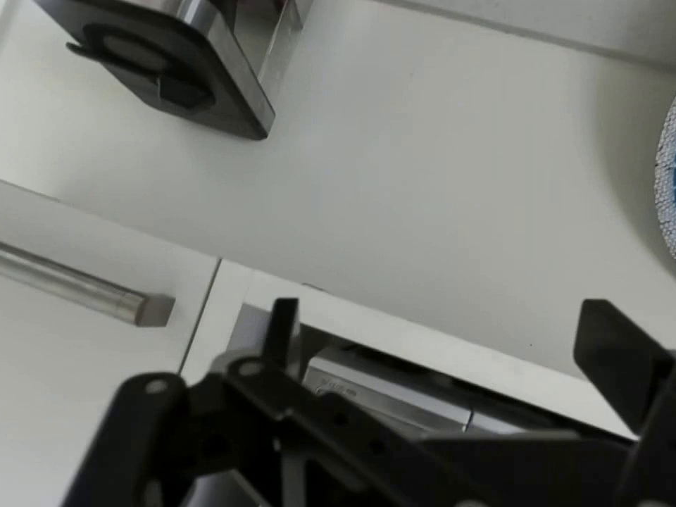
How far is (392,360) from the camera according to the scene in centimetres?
30.1

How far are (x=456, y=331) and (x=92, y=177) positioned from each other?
516 millimetres

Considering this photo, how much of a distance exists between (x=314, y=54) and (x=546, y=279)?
16.01 inches

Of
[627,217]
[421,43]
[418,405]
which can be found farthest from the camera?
[421,43]

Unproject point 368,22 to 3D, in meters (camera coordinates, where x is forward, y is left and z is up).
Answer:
(0.668, -0.039, 0.298)

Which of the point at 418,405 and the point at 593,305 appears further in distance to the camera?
the point at 418,405

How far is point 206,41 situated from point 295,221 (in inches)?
10.75

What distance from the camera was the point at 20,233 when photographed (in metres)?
0.289

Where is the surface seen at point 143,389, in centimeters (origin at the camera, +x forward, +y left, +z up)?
(10.4, 3.9, -2.7)

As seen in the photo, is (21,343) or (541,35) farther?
(541,35)

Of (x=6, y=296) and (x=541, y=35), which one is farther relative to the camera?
(x=541, y=35)

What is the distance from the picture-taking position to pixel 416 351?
25.3 centimetres

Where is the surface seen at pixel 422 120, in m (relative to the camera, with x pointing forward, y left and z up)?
(0.647, -0.106, 0.166)

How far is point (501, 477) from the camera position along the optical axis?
0.279 feet

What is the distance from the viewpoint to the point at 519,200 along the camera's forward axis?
2.039 ft

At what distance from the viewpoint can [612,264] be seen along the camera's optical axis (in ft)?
1.969

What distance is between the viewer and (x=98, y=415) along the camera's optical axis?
27.2 centimetres

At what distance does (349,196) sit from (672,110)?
353 mm

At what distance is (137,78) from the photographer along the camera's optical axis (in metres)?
0.532

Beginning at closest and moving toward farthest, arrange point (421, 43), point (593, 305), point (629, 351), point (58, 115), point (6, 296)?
point (629, 351) → point (593, 305) → point (6, 296) → point (421, 43) → point (58, 115)

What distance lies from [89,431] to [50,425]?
0.87 inches

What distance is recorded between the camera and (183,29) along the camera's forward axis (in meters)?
0.406

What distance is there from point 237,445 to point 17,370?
0.224m
